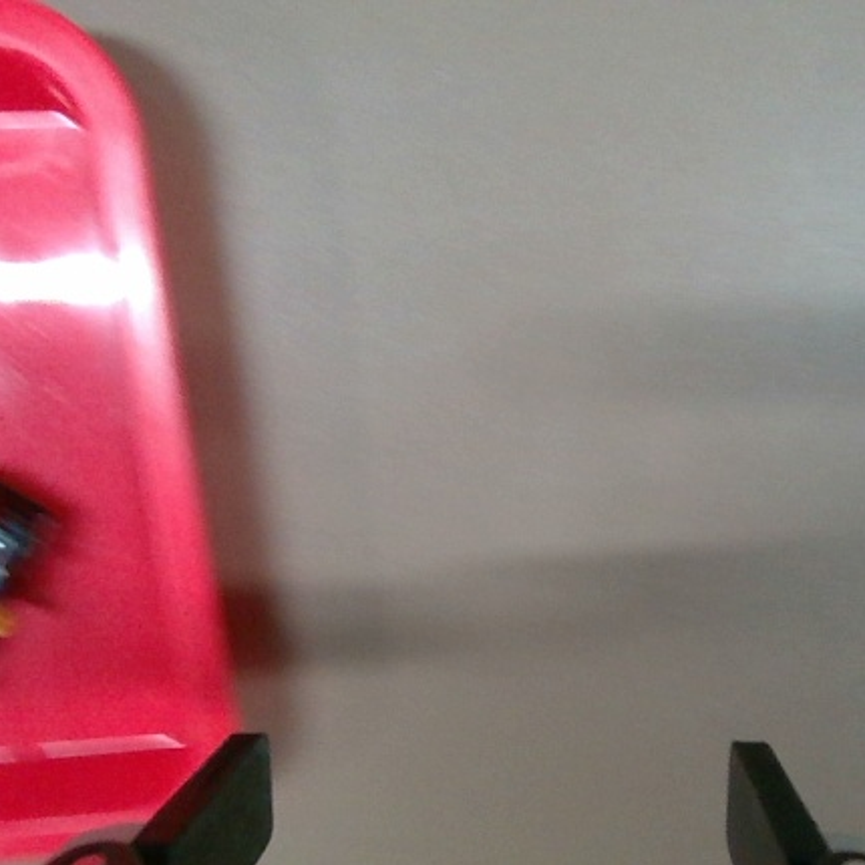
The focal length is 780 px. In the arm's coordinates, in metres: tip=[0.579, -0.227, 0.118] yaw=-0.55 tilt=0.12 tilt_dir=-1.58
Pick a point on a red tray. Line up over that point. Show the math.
Red tray: pixel (43, 361)
Where the gripper would land: (500, 599)
Error right in the picture ≈ -0.146 m
Error up in the picture ≈ 0.090 m
Picture right, in the arm's axes = (cos(yaw), sin(yaw)) = (cos(-0.55), sin(-0.55)) = (0.853, -0.523)
Picture up, in the arm's axes = (-sin(yaw), cos(yaw)) = (0.523, 0.853)
Move = error right × picture right + error up × picture up = -0.146 × (0.853, -0.523) + 0.090 × (0.523, 0.853) = (-0.077, 0.153) m
Goal = tip + move = (0.579, -0.227) + (-0.077, 0.153) = (0.502, -0.074) m
Distance to move = √((-0.077)² + 0.153²) = 0.171 m
Lined up before the move (within 0.02 m)? 0.171 ≥ 0.02, so no
